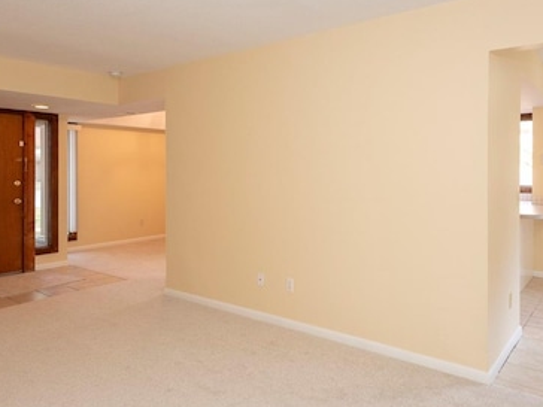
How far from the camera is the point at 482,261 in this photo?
3.11 m

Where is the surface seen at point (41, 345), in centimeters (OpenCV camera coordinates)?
(-185, 113, 360)

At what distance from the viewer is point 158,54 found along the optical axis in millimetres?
4385

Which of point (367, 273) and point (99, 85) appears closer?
point (367, 273)

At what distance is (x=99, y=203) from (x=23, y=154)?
85.9 inches

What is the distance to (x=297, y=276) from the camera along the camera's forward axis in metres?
4.05

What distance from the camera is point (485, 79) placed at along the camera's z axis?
3013 mm

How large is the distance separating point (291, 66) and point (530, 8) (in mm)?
1793

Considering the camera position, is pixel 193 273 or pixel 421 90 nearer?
pixel 421 90

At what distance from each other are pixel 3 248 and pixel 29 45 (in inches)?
127

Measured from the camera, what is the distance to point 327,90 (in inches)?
148

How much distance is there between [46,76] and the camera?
4.89 meters

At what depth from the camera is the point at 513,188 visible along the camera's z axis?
3.72 meters

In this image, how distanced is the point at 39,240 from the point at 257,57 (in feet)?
15.2

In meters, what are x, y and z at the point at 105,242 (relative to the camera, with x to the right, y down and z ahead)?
(-3.11, 0.72, 8.40)

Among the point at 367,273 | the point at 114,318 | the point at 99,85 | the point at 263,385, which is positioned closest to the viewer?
the point at 263,385

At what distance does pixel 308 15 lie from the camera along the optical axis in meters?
3.34

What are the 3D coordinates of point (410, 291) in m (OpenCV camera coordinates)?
(1.00, 0.64, 3.41)

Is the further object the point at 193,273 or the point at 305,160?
the point at 193,273

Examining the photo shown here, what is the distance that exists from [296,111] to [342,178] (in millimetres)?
741

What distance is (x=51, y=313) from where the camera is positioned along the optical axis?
4419 millimetres

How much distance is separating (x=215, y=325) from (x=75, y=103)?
330 cm

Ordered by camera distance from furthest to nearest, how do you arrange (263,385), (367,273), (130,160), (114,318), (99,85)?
(130,160) > (99,85) > (114,318) > (367,273) > (263,385)
